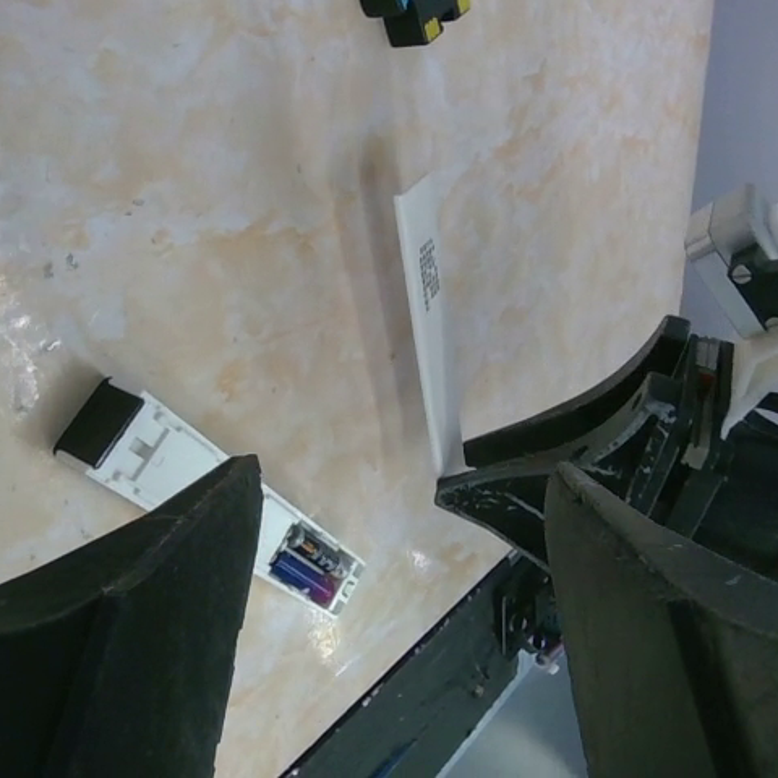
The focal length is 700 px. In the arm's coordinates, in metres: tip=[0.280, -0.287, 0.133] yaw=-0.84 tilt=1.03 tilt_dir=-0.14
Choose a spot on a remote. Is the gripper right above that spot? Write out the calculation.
Remote: at (162, 449)
Spot straight below the gripper: (138, 396)
Error right in the picture: about 0.005 m
Error up in the picture: about -0.018 m
Picture right, in the arm's axes = (cos(yaw), sin(yaw)) = (cos(-0.84), sin(-0.84)) = (0.667, -0.745)
Picture up, in the arm's axes = (-sin(yaw), cos(yaw)) = (0.745, 0.667)
Move = error right * picture right + error up * picture up = 0.005 * (0.667, -0.745) + (-0.018) * (0.745, 0.667) = (-0.010, -0.016) m
Target = tip + move = (0.280, -0.287) + (-0.010, -0.016) = (0.270, -0.303) m
Distance to move = sqrt((-0.010)^2 + (-0.016)^2) = 0.019 m
Lined up (within 0.02 m)? 0.019 < 0.02, so yes
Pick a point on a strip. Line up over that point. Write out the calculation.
Strip: at (428, 308)
Spot straight below the gripper: (138, 396)
Error right in the picture: about 0.133 m
Error up in the picture: about 0.010 m
Picture right, in the arm's axes = (cos(yaw), sin(yaw)) = (cos(-0.84), sin(-0.84)) = (0.667, -0.745)
Picture up, in the arm's axes = (-sin(yaw), cos(yaw)) = (0.745, 0.667)
Move = error right * picture right + error up * picture up = 0.133 * (0.667, -0.745) + 0.010 * (0.745, 0.667) = (0.096, -0.092) m
Target = tip + move = (0.280, -0.287) + (0.096, -0.092) = (0.376, -0.379) m
Distance to move = sqrt(0.096^2 + (-0.092)^2) = 0.133 m
Lined up to begin with (within 0.02 m)? 0.133 >= 0.02, so no
